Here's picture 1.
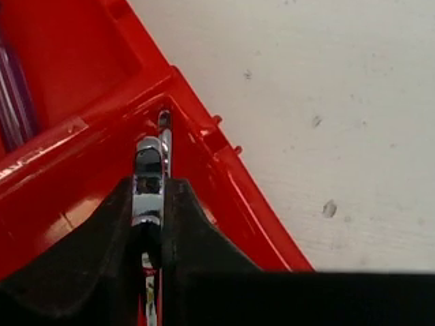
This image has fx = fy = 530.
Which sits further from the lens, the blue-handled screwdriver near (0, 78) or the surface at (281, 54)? The surface at (281, 54)
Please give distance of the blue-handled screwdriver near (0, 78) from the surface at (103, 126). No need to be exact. 8 centimetres
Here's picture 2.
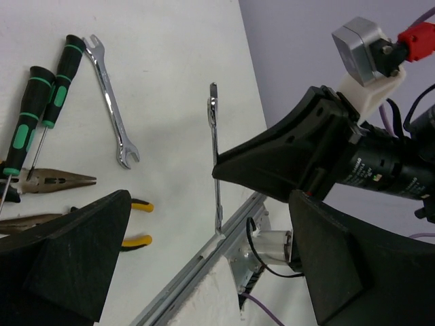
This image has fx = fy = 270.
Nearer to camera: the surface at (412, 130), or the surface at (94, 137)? The surface at (412, 130)
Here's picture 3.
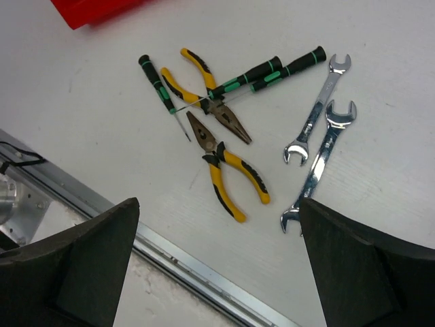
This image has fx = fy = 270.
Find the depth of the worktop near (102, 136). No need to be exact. 40 centimetres
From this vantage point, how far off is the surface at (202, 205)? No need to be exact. 35 centimetres
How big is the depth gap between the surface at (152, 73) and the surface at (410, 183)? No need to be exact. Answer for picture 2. 13 centimetres
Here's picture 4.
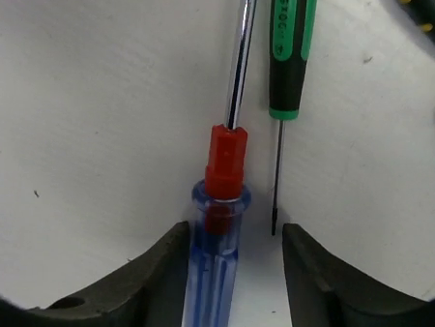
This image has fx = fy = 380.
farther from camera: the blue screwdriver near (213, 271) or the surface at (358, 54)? The blue screwdriver near (213, 271)
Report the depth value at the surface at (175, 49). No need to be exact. 12 centimetres
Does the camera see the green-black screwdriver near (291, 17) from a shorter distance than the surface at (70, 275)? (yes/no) Yes
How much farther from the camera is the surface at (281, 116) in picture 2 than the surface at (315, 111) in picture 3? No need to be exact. 40 centimetres
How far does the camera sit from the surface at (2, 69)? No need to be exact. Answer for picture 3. 48 centimetres
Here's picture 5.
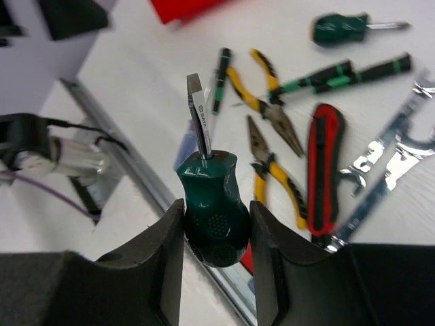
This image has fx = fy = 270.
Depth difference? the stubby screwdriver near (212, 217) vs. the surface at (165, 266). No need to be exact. 4 centimetres
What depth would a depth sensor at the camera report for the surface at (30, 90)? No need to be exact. 64 centimetres
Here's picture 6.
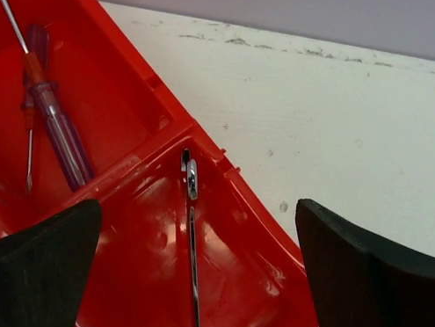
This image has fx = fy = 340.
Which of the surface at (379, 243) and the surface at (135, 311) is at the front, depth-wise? The surface at (379, 243)
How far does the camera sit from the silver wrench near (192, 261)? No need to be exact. 24 centimetres
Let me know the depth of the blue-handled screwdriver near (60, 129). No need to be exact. 22 centimetres
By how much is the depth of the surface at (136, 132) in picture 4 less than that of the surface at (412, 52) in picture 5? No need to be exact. 14 centimetres
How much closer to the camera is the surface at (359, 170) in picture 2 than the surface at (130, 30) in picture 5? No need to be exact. 32 centimetres
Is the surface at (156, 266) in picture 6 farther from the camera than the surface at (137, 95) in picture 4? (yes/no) Yes
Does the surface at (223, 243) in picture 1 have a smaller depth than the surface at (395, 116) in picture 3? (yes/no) Yes
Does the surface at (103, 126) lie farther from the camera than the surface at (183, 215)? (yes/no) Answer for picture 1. Yes
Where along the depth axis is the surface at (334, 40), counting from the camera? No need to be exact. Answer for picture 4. 12 centimetres
